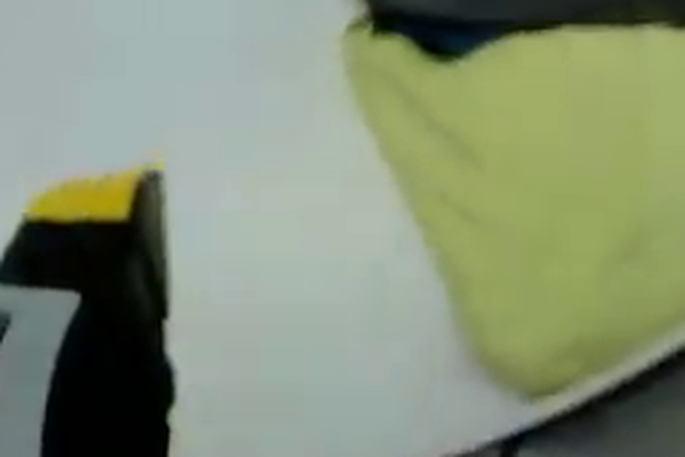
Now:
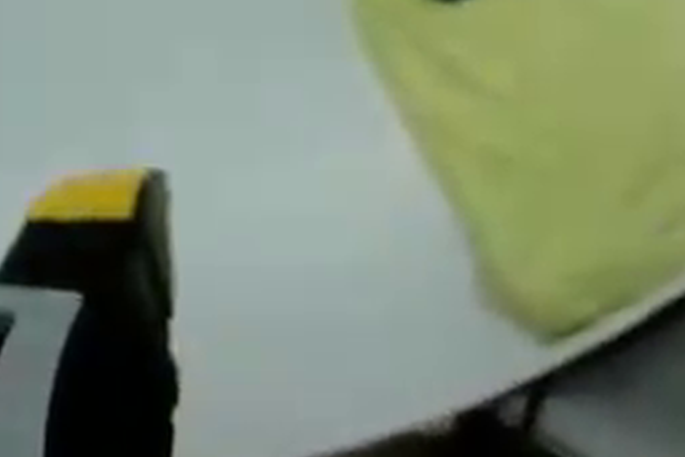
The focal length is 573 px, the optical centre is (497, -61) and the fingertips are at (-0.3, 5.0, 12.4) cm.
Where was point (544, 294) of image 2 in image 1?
[524, 353]
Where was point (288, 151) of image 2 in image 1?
[279, 201]
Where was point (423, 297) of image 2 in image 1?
[405, 350]
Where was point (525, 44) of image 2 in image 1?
[517, 108]
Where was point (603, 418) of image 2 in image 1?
out of view
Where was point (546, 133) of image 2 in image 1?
[533, 197]
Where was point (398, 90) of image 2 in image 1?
[389, 149]
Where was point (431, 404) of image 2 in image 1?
[411, 449]
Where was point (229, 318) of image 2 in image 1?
[226, 355]
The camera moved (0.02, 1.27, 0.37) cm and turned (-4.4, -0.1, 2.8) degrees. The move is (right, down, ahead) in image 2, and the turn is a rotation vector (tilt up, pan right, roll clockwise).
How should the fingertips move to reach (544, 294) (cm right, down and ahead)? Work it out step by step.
Match in image 1: (524, 353)
Lens distortion: too large to triangulate
Depth ≈ 23.0 cm
Right of the camera ≈ 2.2 cm
Down from the camera ≈ 16.6 cm
From the fingertips = (right, down, depth) - fingertips = (2.2, 16.6, 23.0) - (-0.3, 5.0, 12.4) = (2.5, 11.6, 10.6) cm
Is that point where the fingertips would close? no
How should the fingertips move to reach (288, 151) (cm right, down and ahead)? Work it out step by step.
Match in image 1: (279, 201)
Lens distortion: too large to triangulate
Depth ≈ 25.7 cm
Right of the camera ≈ -10.4 cm
Down from the camera ≈ 10.6 cm
From the fingertips = (right, down, depth) - fingertips = (-10.4, 10.6, 25.7) - (-0.3, 5.0, 12.4) = (-10.1, 5.6, 13.3) cm
Is that point where the fingertips would close? no
